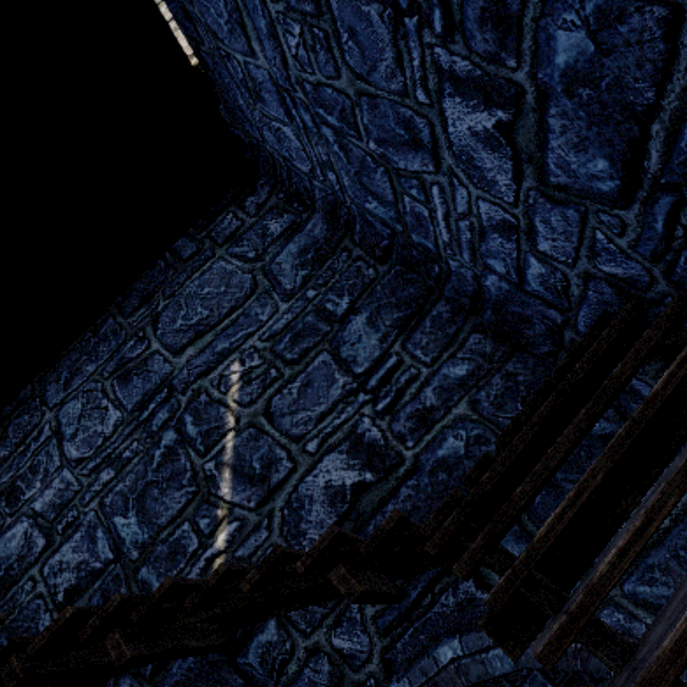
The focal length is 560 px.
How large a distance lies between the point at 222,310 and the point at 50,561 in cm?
310

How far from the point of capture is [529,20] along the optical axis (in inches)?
94.1

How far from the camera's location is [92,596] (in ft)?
18.1

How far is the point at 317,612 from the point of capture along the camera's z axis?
5.01 m

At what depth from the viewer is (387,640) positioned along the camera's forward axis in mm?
4815

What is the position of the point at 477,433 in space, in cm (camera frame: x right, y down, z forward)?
(117, 77, 525)

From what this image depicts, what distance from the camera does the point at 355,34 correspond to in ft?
11.0

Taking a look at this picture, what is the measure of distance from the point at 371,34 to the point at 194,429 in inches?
167

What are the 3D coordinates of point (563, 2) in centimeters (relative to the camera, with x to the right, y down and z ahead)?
(89, -139, 221)

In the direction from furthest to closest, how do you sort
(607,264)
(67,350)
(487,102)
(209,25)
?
(67,350) → (209,25) → (607,264) → (487,102)

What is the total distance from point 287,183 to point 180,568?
4329 millimetres

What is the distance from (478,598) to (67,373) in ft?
16.5

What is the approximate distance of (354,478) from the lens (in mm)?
5356

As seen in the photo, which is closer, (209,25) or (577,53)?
(577,53)

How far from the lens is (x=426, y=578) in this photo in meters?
4.91

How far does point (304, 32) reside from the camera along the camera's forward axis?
3.75 meters

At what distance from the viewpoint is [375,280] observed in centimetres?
609

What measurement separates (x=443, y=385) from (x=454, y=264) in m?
1.15

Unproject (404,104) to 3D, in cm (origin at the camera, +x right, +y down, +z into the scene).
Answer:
(40, -160, 362)

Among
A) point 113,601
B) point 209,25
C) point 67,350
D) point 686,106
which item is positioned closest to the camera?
point 686,106

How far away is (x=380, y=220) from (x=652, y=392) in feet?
11.9

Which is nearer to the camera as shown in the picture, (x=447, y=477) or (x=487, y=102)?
(x=487, y=102)

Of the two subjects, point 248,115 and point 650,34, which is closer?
point 650,34
